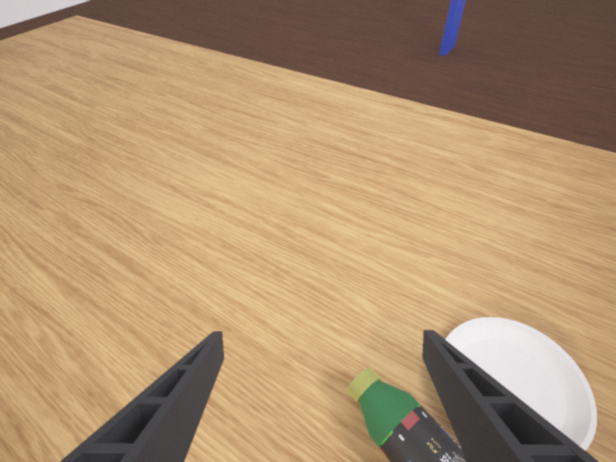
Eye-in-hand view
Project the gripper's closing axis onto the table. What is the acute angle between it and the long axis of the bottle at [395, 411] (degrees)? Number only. 52
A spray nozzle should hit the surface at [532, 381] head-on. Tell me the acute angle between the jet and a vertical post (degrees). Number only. 0
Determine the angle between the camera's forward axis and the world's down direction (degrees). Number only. 43
